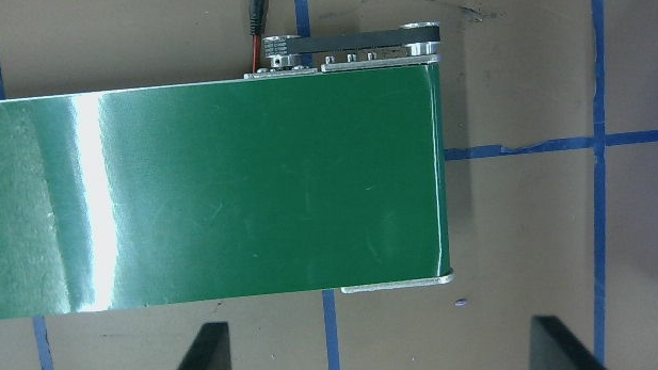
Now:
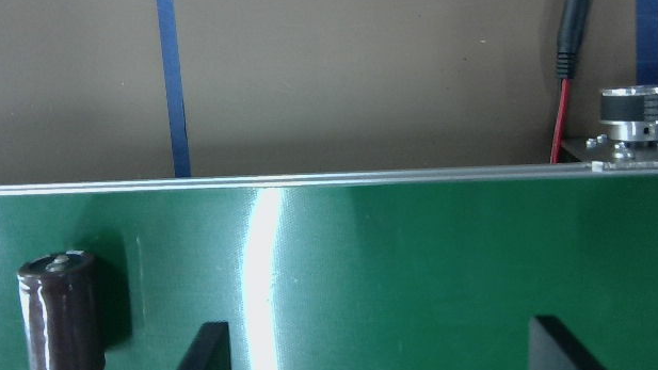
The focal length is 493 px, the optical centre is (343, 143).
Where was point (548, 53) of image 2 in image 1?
[246, 20]
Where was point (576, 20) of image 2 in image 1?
[257, 0]
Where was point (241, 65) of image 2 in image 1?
[42, 27]
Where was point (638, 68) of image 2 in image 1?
[298, 29]
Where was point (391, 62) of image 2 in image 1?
[149, 25]
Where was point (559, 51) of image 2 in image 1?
[250, 18]
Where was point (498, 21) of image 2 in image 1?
[215, 0]
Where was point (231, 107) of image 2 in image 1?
[36, 57]
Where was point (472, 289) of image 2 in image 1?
[187, 152]
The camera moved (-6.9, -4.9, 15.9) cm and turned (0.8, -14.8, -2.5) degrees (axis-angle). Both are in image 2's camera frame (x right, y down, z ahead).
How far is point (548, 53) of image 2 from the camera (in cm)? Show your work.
Same point in image 1: (246, 20)
Lens distortion: small
With the camera's turn undone = (246, 20) rotated by (-0.8, 14.8, 2.5) degrees = (380, 28)
Parallax in x = 380 − 548 = -168 px
Pixels from centre = 380 − 343 = 37 px
Depth = (focal length × move right − pixels from centre × move ahead) / parallax = (493 × (-6.9) − 37 × 15.9) / (-168) = (-3401.7 − 588.3) / (-168) = -3990 / (-168) = 23.8 cm
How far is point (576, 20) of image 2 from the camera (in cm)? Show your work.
Same point in image 1: (257, 0)
Lens distortion: small
With the camera's turn undone = (257, 0) rotated by (-0.8, 14.8, 2.5) degrees = (391, 8)
Parallax in x = 391 − 576 = -185 px
Pixels from centre = 391 − 343 = 48 px
Depth = (focal length × move right − pixels from centre × move ahead) / parallax = (493 × (-6.9) − 48 × 15.9) / (-185) = (-3401.7 − 763.2) / (-185) = -4164.9 / (-185) = 22.5 cm
